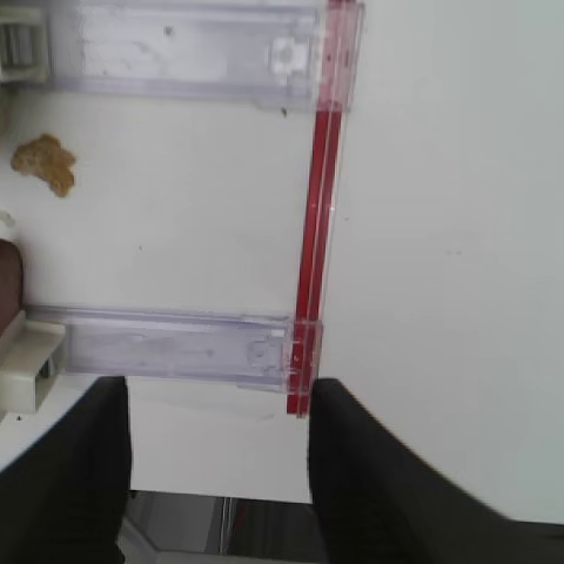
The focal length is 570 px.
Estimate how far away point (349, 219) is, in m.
0.240
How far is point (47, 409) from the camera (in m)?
0.286
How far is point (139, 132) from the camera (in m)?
0.231
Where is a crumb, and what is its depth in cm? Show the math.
Location: (44, 159)
Edge pixels: (38, 177), (59, 143)
Size in pixels = √((59 − 38)² + (177 − 143)²) = 40 px
Real size ≈ 1.7 cm
Depth = focal length × real size ÷ size in pixels = 570 × 1.7 ÷ 40 = 24.2 cm
